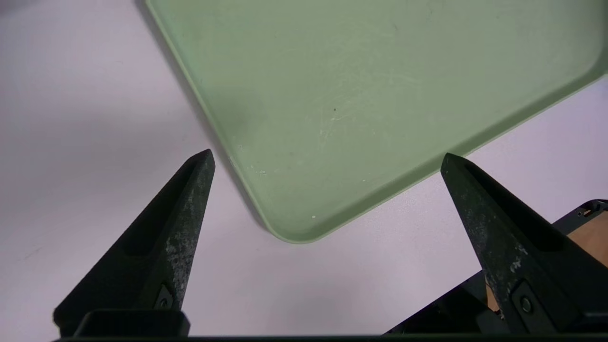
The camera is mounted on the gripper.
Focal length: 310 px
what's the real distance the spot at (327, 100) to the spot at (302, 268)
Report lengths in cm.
14.3 cm
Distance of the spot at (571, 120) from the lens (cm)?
31.7 cm
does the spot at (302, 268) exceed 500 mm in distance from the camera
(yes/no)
No
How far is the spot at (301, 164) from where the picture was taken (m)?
0.243 m
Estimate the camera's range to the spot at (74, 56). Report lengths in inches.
7.5 in
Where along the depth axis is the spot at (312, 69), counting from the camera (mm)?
230 mm
